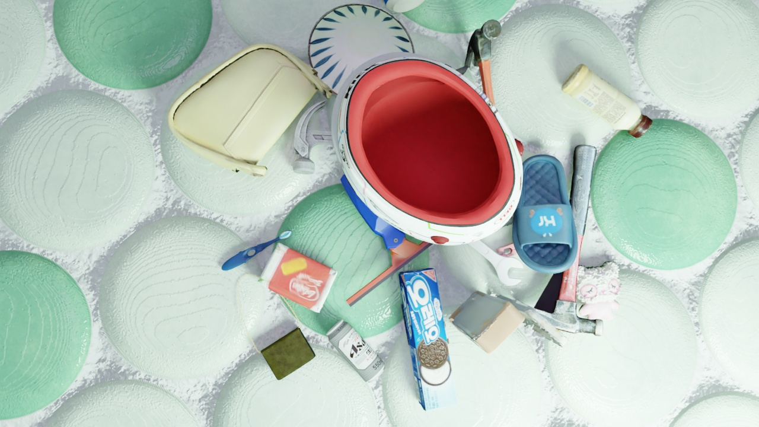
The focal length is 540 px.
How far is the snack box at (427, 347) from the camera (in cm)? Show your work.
Edge pixels: (415, 270), (439, 408)
Actual size ≈ 23.1 cm
Size in the image = √((439 − 415)² + (408 − 270)²) = 140 px
Depth = focal length × actual size ÷ size in the image = 540 × 23.1 ÷ 140 = 89.1 cm
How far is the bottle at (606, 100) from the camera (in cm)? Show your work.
Edge pixels: (570, 75), (646, 131)
Actual size ≈ 16.7 cm
Size in the image = √((646 − 570)² + (131 − 75)²) = 94 px
Depth = focal length × actual size ÷ size in the image = 540 × 16.7 ÷ 94 = 95.9 cm
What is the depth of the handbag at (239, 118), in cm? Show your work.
Edge pixels: (290, 52), (203, 157)
Actual size ≈ 22.6 cm
Size in the image = √((290 − 203)² + (157 − 52)²) = 136 px
Depth = focal length × actual size ÷ size in the image = 540 × 22.6 ÷ 136 = 89.7 cm
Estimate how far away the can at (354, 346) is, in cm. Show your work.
Edge pixels: (333, 326), (377, 375)
Actual size ≈ 11.0 cm
Size in the image = √((377 − 333)² + (375 − 326)²) = 66 px
Depth = focal length × actual size ÷ size in the image = 540 × 11.0 ÷ 66 = 90.0 cm
